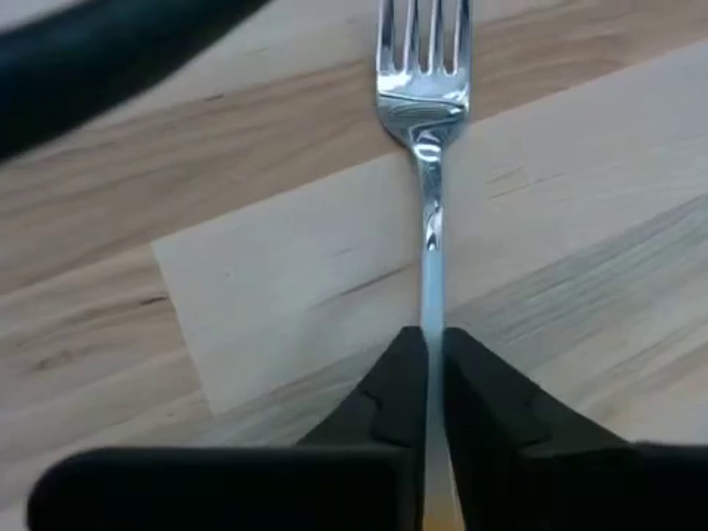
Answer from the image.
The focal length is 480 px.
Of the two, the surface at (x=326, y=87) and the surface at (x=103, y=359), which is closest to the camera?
the surface at (x=103, y=359)
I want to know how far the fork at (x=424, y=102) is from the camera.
4.7 in
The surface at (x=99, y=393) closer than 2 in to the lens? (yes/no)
no
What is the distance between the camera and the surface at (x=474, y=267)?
4.6 in
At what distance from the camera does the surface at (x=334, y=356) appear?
4.3 in
